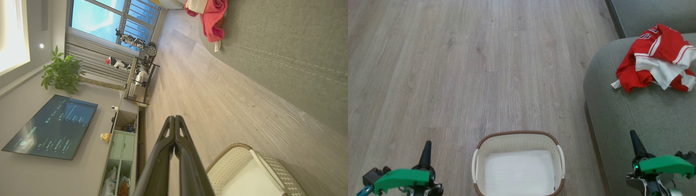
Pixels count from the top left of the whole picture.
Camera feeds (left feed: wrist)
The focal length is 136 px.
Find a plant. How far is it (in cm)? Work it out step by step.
Pixel: (62, 72)
Edge pixels: (55, 88), (72, 54)
Apparent span = √((72 - 55)² + (88 - 54)²) = 38 px
True span ≈ 89.4 cm
Depth = focal length · true span / apparent span = 136 · 89.4 / 38 = 320.0 cm
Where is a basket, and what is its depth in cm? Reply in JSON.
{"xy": [234, 166], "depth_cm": 48.8}
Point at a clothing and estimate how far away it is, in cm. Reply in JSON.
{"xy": [214, 20], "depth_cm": 27.9}
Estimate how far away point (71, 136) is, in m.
2.050
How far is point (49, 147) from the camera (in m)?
1.749
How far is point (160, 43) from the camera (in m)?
3.001
